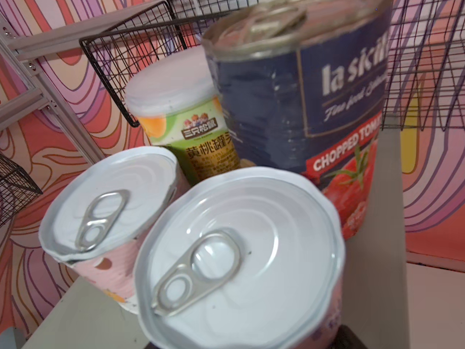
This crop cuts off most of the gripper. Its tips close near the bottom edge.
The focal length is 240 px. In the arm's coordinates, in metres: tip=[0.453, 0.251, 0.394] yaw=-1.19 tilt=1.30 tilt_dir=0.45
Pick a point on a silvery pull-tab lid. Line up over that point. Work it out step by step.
Silvery pull-tab lid: at (239, 270)
Going straight down, the gripper lands at: (246, 340)
Gap right in the picture ≈ 0.005 m (as if seen from straight overhead; perspective puts the point's pixel left of the landing spot)
Gap up in the picture ≈ 0.009 m
Picture right, in the arm's axes = (cos(yaw), sin(yaw)) = (cos(-1.19), sin(-1.19)) = (0.372, -0.928)
Picture up, in the arm's axes = (-sin(yaw), cos(yaw)) = (0.928, 0.372)
Move = gap right × picture right + gap up × picture up = 0.005 × (0.372, -0.928) + 0.009 × (0.928, 0.372) = (0.010, -0.001) m
New position = tip + move = (0.453, 0.251) + (0.010, -0.001) = (0.463, 0.250) m
Distance to move = √(0.010² + (-0.001)²) = 0.010 m
Already lined up (within 0.02 m)? 0.010 < 0.02, so yes
